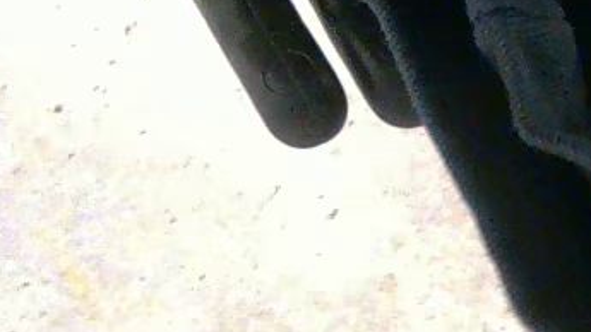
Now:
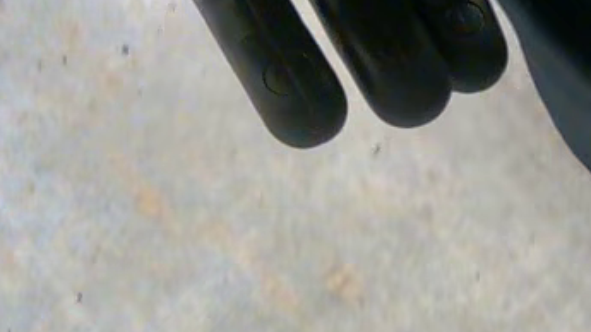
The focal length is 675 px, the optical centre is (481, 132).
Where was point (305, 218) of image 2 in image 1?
[252, 292]
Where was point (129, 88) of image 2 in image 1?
[59, 151]
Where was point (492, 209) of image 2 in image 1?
[463, 277]
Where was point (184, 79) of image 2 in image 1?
[121, 140]
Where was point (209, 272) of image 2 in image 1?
out of view
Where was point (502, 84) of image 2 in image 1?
hidden
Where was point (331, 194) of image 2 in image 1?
[281, 264]
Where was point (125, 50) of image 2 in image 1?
[58, 110]
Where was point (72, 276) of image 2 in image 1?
out of view
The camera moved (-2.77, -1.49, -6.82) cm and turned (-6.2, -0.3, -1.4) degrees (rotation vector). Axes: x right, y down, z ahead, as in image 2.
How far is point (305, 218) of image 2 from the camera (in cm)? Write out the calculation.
Match in image 1: (252, 292)
Lens distortion: small
With the camera's turn undone = (252, 292) rotated by (6.2, 0.3, 1.4) degrees = (257, 211)
Shift in x = 257 - 305 = -48 px
Pixels from centre = 257 - 481 = -224 px
Depth = (focal length * move right - pixels from centre * move ahead) / shift = (675 * (-2.77) - (-224) * (-6.82)) / (-48) = (-1869.75 - 1527.68) / (-48) = -3397.43 / (-48) = 70.8 cm
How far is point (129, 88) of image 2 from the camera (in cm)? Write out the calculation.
Match in image 1: (59, 151)
Lens distortion: small
With the camera's turn undone = (59, 151) rotated by (6.2, 0.3, 1.4) degrees = (63, 68)
Shift in x = 63 - 129 = -66 px
Pixels from centre = 63 - 481 = -418 px
Depth = (focal length * move right - pixels from centre * move ahead) / shift = (675 * (-2.77) - (-418) * (-6.82)) / (-66) = (-1869.75 - 2850.76) / (-66) = -4720.51 / (-66) = 71.5 cm
